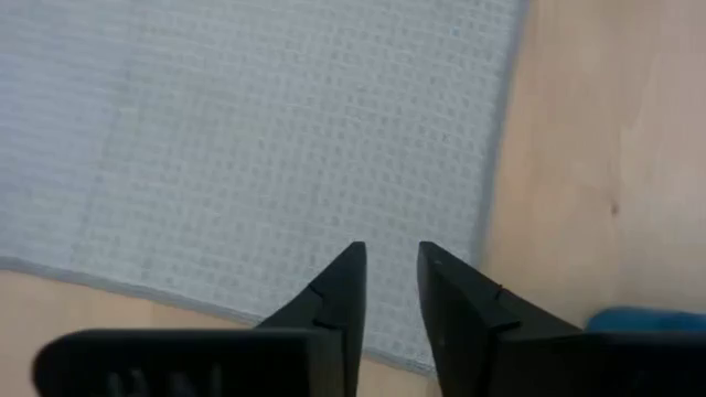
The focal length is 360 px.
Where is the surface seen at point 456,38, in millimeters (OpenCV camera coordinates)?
(55, -91, 197)

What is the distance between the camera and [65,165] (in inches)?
7.50

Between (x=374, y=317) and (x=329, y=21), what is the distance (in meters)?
0.162

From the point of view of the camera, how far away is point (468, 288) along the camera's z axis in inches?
2.96

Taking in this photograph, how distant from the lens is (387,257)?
18.4cm

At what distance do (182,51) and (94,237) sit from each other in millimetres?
111

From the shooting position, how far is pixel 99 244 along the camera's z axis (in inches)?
7.31

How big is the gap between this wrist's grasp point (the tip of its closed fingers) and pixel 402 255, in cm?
7.6

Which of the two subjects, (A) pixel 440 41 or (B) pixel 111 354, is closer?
(B) pixel 111 354

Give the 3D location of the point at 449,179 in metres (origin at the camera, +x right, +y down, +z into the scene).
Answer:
(0.049, -0.012, 0.188)

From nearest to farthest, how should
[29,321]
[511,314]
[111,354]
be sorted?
[111,354] < [511,314] < [29,321]

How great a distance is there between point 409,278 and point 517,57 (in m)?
0.134

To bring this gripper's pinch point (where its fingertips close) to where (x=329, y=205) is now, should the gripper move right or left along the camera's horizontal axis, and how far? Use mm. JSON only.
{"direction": "left", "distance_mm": 24}

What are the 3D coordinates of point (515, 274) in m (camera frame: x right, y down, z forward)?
(0.082, 0.037, 0.182)

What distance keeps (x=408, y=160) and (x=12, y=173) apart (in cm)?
21.3

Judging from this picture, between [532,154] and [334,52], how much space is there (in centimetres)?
12.0

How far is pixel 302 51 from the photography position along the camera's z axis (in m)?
0.197

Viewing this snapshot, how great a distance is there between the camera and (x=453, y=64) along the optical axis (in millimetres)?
195

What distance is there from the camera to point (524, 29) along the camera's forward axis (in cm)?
19.7

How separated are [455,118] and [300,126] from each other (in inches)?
3.27

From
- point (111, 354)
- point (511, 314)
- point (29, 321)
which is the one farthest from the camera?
point (29, 321)

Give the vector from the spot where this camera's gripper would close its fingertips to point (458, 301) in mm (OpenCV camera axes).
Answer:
(11, 2, -36)

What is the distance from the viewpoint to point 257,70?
0.642 feet

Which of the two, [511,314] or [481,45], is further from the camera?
[481,45]

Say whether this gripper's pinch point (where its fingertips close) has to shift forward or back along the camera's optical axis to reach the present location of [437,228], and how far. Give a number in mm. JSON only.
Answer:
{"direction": "forward", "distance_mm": 75}

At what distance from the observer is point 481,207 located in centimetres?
18.6

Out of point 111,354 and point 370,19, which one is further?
point 370,19
